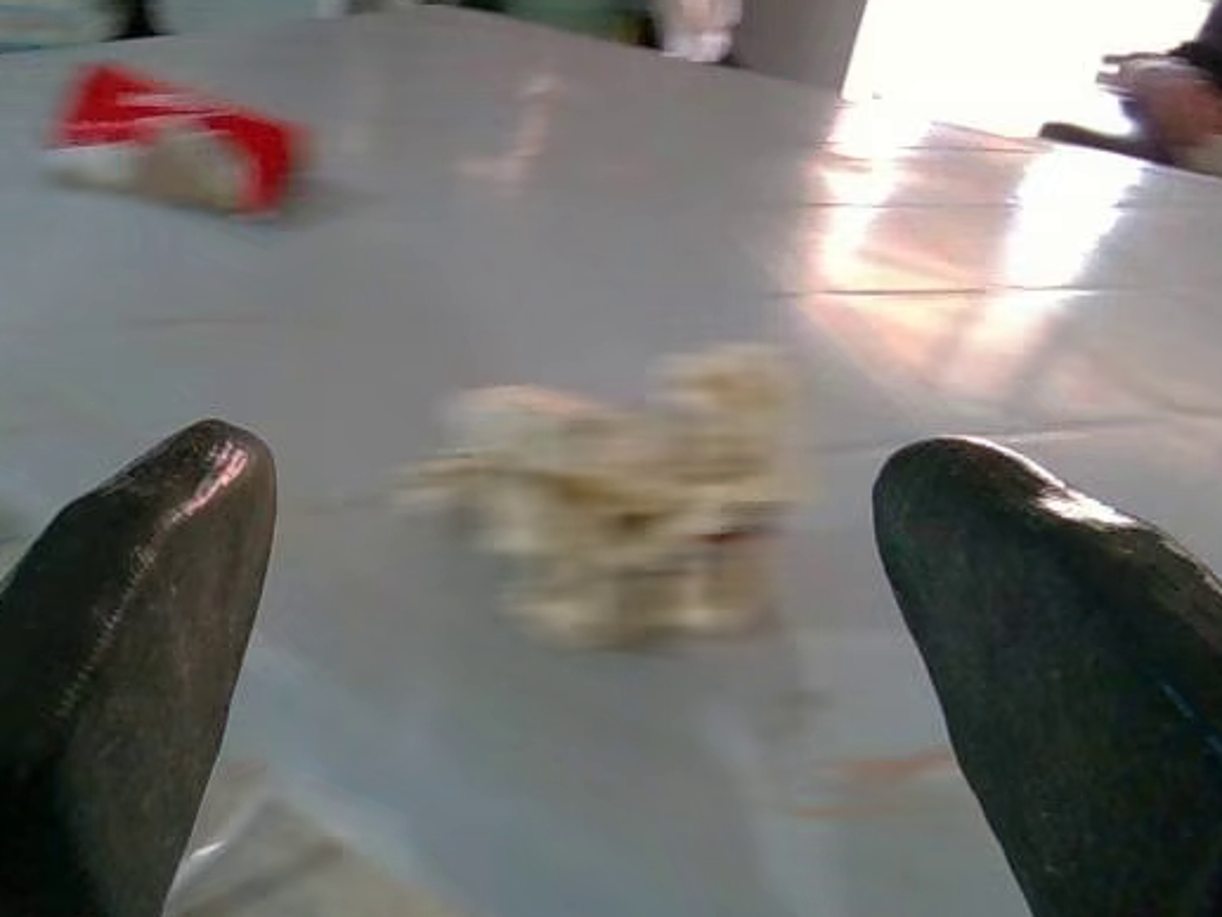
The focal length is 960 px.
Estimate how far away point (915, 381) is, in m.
0.347
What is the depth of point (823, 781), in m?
0.183
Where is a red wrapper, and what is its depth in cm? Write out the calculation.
Position in the image: (145, 135)
Endpoints: (160, 197), (195, 92)
Span in pixels = √((195 - 160)² + (197 - 92)²) = 111 px
True span ≈ 4.8 cm
Distance from the camera = focal length · true span / span in pixels = 960 · 4.8 / 111 = 41.5 cm
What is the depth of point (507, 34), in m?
0.900
